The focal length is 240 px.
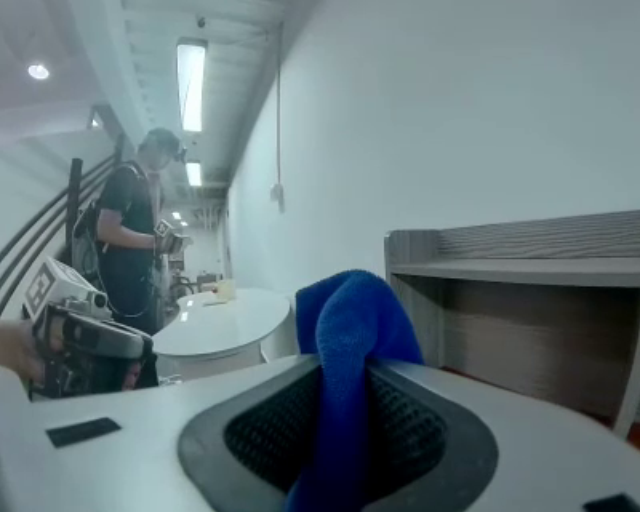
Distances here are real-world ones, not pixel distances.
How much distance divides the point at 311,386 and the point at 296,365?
0.035ft

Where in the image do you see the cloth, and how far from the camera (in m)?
(343, 367), 0.098 m

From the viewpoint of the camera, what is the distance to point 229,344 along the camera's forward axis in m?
0.702

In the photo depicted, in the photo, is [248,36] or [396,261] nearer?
[396,261]

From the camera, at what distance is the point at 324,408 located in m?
0.094

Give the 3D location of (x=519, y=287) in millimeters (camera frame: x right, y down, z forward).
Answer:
(285, 49, 279)

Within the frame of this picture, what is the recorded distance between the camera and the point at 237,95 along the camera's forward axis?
213.3 centimetres

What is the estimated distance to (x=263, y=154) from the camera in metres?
1.693

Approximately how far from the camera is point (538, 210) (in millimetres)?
245

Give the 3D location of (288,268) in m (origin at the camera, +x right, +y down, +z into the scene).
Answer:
(-0.164, 0.063, 1.267)

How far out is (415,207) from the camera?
468mm

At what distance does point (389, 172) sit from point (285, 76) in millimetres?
1170

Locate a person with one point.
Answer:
(136, 232)

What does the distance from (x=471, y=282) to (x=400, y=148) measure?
0.328 metres

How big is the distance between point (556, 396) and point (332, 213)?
0.744m

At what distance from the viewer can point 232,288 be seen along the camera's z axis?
1.465 m

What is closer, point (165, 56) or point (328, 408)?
point (328, 408)

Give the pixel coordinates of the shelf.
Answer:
(639, 304)

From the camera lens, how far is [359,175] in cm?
64.7

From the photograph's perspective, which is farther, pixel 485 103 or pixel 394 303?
pixel 485 103
